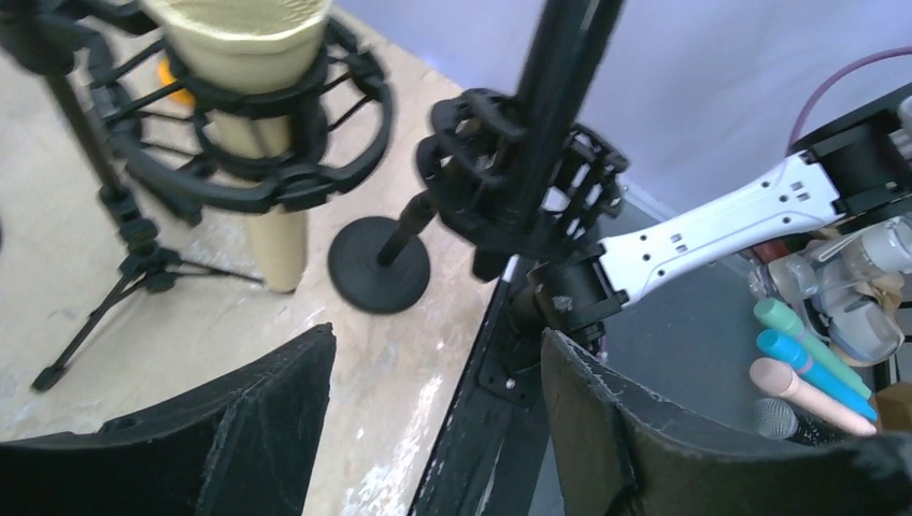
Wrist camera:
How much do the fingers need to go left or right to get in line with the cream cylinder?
5.0 cm to the left
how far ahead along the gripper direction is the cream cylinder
4.4 cm
